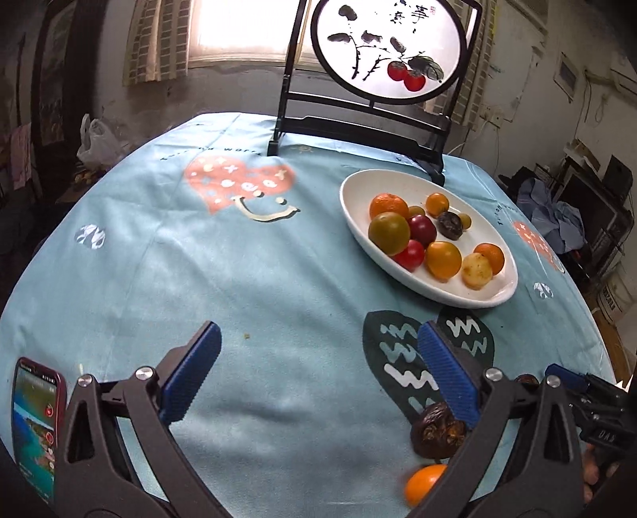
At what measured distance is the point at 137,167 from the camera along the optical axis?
27.6cm

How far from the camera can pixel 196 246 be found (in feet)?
0.70

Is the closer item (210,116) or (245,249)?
(245,249)

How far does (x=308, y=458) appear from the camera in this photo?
0.11m

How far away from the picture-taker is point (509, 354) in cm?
18.3

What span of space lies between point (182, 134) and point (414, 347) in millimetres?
532

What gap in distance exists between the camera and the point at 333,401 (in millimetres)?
143

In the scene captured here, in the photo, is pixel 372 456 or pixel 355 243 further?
pixel 355 243

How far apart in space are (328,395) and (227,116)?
0.65m

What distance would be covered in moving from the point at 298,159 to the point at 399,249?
0.831ft

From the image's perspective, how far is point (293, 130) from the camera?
0.44m

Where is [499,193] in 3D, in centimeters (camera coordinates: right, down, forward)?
(48.4, -15.8, 50.8)

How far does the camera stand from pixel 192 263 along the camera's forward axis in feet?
0.65

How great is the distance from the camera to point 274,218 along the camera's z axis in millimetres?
267

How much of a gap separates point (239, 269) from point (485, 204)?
504mm

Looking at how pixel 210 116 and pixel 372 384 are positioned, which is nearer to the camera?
pixel 372 384

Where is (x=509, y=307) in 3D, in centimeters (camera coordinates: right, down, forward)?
(23.9, 6.8, 23.3)
